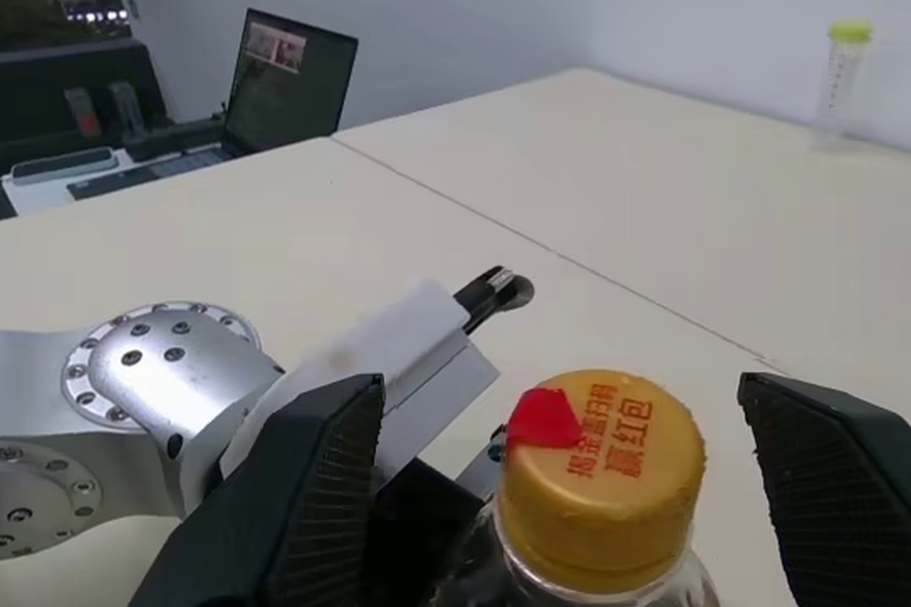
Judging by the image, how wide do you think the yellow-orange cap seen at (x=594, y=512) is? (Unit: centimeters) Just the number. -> 2.6
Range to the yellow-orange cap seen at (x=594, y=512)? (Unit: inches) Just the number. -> 3.2
